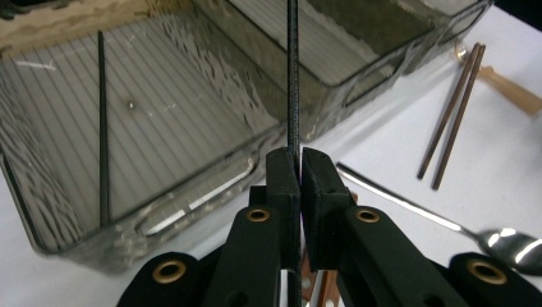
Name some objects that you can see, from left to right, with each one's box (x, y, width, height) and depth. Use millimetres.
1. clear plastic tray: [0, 6, 285, 266]; 252 mm
2. clear plastic tray: [193, 0, 239, 141]; 341 mm
3. metal spoon: [336, 162, 206, 114]; 222 mm
4. clear plastic tray: [399, 0, 94, 74]; 281 mm
5. brown chopstick: [418, 43, 63, 136]; 347 mm
6. brown chopstick: [432, 45, 54, 144]; 357 mm
7. metal spoon: [455, 41, 87, 74]; 328 mm

